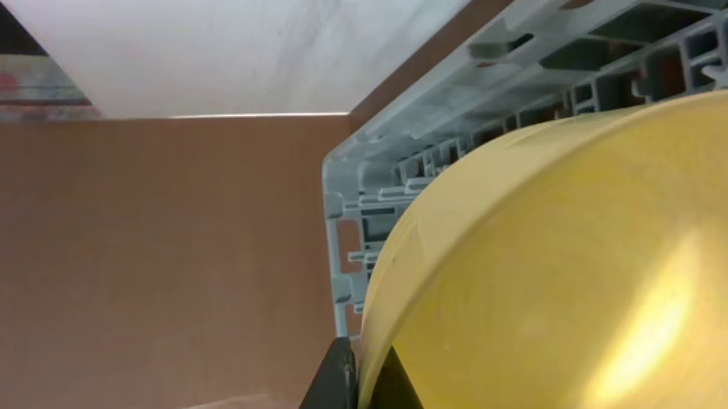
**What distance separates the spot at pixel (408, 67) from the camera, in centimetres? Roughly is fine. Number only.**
51

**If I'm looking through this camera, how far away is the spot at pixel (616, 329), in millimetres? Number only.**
142

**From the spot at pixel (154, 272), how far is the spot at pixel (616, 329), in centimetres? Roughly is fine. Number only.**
61

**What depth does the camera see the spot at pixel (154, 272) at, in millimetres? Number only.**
626

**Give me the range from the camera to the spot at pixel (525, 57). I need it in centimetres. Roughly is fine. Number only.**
22

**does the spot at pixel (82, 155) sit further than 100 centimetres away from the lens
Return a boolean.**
False

